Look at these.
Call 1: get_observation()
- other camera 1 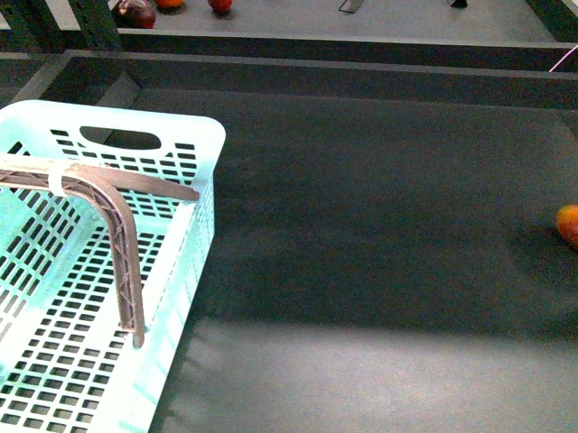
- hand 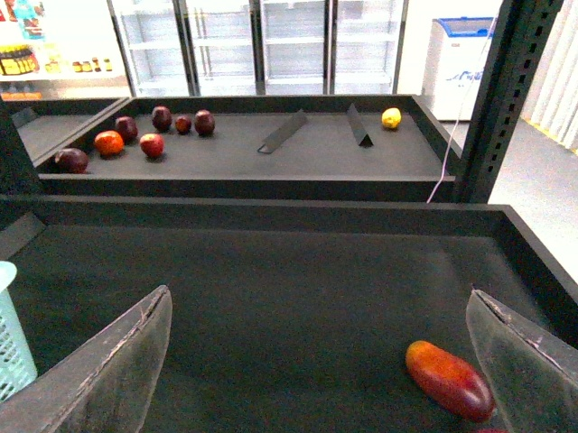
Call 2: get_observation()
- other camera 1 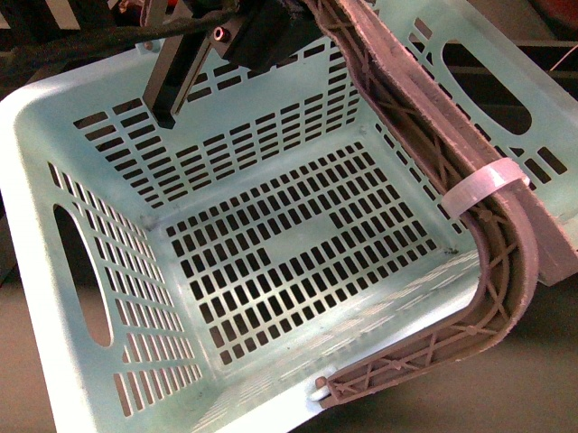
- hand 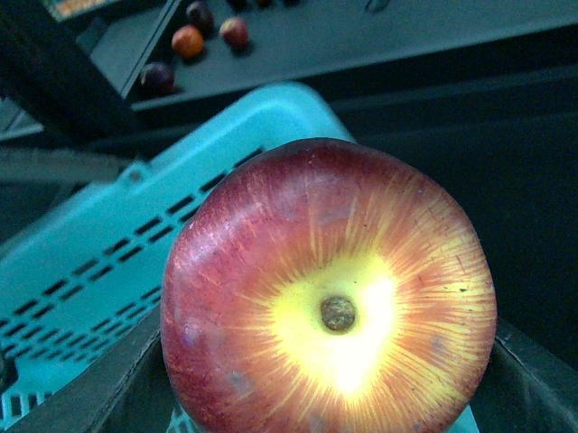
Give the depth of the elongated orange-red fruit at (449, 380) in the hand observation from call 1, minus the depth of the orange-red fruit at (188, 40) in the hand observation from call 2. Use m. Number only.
-0.494

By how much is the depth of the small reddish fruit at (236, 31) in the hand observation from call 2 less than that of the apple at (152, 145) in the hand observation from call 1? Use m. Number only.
0.219

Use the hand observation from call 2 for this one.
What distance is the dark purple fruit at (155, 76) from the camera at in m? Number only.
0.882

